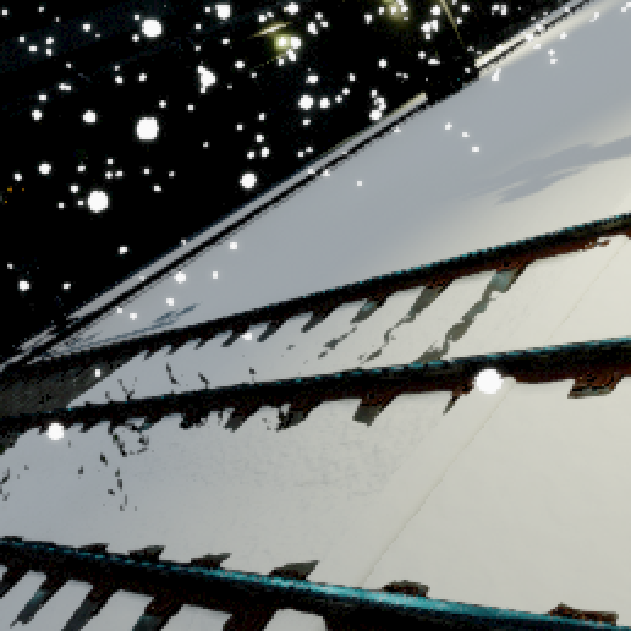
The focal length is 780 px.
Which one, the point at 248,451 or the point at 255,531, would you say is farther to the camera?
the point at 248,451

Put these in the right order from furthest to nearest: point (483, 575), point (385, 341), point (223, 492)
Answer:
point (385, 341), point (223, 492), point (483, 575)

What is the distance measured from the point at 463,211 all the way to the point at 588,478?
789cm

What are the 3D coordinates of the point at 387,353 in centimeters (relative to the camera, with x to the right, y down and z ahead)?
(60, 29, 690)

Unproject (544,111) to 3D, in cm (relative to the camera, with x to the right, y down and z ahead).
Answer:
(465, -425, 1603)

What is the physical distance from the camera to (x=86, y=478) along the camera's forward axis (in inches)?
325

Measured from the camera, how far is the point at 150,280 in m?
21.5

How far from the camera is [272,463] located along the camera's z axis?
6.02m

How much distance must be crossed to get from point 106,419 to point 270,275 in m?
5.32

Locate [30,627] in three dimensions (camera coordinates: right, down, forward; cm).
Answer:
(-193, 206, 539)

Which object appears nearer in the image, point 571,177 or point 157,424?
point 157,424

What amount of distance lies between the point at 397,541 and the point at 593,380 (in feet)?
4.66

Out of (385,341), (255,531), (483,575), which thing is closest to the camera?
(483,575)

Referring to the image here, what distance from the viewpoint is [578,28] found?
30861 millimetres

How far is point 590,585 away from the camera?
3210mm

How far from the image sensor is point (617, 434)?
4.03 m

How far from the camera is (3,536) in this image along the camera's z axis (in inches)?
277

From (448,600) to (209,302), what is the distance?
1158 cm

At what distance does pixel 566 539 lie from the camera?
3508mm

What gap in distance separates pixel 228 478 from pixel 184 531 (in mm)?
844

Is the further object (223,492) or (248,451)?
(248,451)

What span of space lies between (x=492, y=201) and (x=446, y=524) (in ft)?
25.0

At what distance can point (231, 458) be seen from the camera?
6520mm
